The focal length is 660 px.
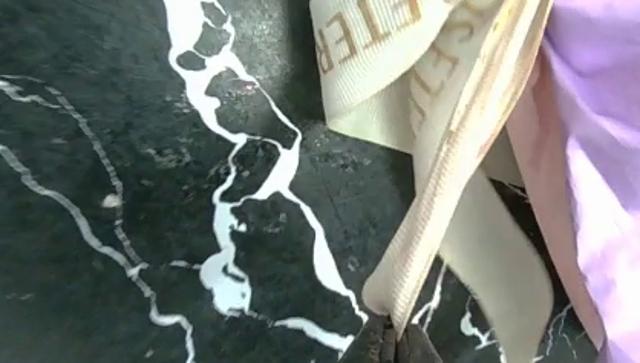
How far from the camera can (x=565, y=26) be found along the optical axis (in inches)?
5.29

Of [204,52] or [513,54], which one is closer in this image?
[513,54]

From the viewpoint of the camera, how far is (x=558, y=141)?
0.139 m

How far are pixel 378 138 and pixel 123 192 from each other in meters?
0.065

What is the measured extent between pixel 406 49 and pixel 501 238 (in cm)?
8.2

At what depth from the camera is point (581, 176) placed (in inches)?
5.33

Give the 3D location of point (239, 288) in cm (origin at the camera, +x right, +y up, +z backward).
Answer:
(-2.2, -3.0, -18.5)

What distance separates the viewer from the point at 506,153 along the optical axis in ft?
0.614

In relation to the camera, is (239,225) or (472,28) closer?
(472,28)

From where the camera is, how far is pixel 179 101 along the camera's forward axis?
0.161 meters

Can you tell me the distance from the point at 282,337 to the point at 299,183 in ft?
0.161

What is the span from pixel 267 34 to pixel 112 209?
0.055 metres

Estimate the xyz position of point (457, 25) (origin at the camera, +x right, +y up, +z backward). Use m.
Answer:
(0.029, 0.033, -0.142)

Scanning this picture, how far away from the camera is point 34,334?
0.560ft

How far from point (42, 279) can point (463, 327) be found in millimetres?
129

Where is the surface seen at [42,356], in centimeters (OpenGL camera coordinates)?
(-7.0, -4.5, -17.4)

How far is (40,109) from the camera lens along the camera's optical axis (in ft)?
0.499

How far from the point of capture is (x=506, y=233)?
201 millimetres

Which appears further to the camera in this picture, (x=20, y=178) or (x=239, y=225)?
(x=239, y=225)

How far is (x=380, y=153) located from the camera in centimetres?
18.3

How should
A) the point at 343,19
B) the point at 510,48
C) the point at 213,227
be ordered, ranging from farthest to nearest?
the point at 213,227, the point at 343,19, the point at 510,48

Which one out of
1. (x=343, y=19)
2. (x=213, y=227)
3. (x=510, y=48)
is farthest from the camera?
(x=213, y=227)

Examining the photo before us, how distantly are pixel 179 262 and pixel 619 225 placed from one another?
109mm
